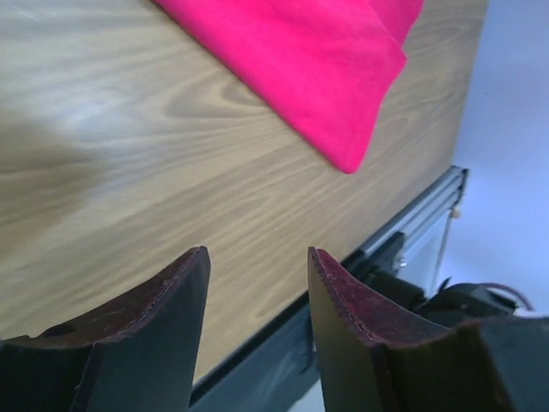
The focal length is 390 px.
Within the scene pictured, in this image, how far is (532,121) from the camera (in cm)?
54.3

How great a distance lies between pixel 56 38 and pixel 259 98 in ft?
0.369

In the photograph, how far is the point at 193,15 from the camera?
6.75 inches

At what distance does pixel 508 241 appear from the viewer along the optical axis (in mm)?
634

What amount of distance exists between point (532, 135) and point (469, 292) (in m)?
0.314

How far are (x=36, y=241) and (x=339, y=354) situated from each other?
0.128m

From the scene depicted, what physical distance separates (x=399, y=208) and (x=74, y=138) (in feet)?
1.313

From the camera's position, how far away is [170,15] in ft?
0.550

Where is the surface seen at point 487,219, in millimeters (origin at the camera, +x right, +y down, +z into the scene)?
(351, 21, 643)

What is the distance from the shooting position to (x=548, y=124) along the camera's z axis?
0.533m

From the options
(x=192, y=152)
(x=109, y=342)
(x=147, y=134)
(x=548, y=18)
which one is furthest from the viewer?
(x=548, y=18)

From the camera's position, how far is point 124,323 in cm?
7.8

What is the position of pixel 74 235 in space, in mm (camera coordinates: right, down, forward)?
(-84, 12, 164)

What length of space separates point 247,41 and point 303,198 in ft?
0.425

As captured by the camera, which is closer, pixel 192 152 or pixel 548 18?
pixel 192 152

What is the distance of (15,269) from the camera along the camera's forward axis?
0.149 metres

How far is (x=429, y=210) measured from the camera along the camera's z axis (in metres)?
0.573

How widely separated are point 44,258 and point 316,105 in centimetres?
18.1

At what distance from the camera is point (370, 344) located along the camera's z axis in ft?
0.200

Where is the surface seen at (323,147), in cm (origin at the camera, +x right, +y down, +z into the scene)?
(3.5, -4.2, 28.8)

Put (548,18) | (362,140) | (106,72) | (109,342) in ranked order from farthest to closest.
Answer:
(548,18) > (362,140) > (106,72) > (109,342)

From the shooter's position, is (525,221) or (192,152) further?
(525,221)

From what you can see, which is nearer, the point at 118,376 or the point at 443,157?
the point at 118,376
